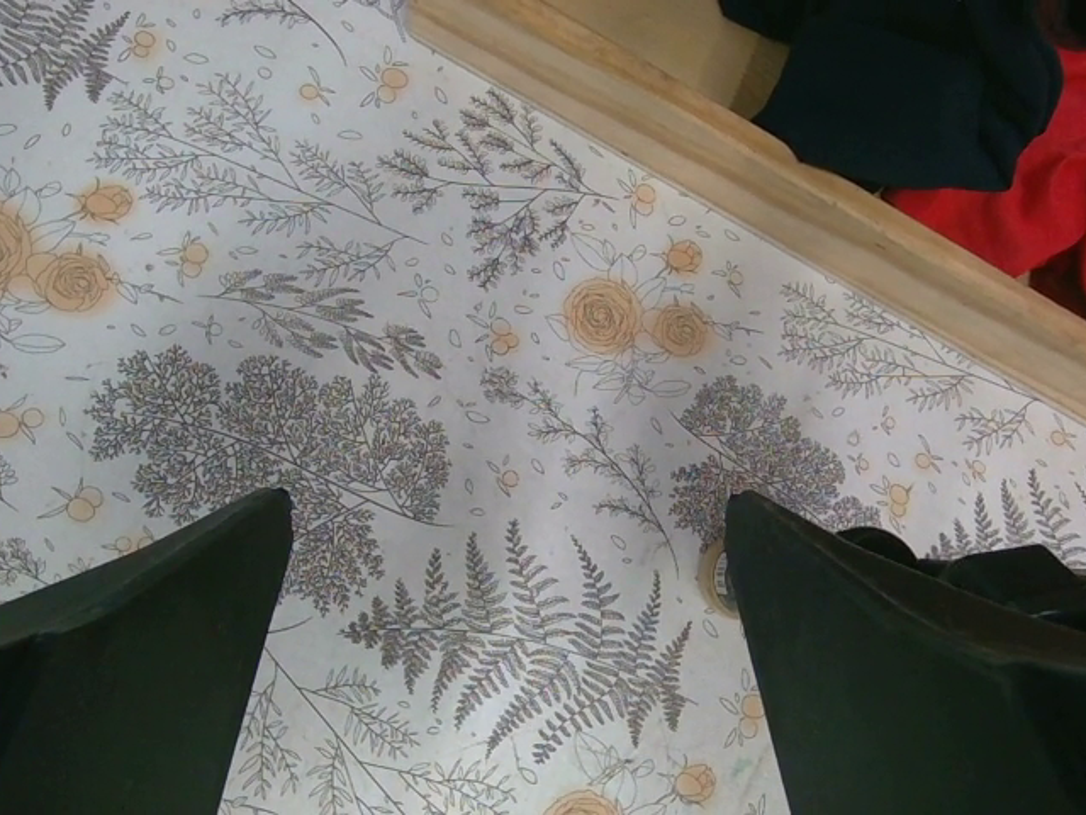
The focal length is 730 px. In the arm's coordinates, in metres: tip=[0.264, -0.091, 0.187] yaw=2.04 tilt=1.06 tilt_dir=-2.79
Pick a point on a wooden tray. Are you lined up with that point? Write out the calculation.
Wooden tray: at (650, 109)
Spot straight below the gripper: (433, 529)
Gap right in the picture ≈ 0.092 m
Gap up in the picture ≈ 0.190 m
Picture right, in the arm's axes = (cos(yaw), sin(yaw)) = (cos(2.04), sin(2.04)) = (-0.452, 0.892)
Picture up, in the arm's axes = (-sin(yaw), cos(yaw)) = (-0.892, -0.452)
Move = gap right × picture right + gap up × picture up = 0.092 × (-0.452, 0.892) + 0.190 × (-0.892, -0.452) = (-0.211, -0.004) m
New position = tip + move = (0.264, -0.091) + (-0.211, -0.004) = (0.053, -0.095) m
Distance to move = √((-0.211)² + (-0.004)²) = 0.211 m
Lined up (within 0.02 m)? 0.211 ≥ 0.02, so no
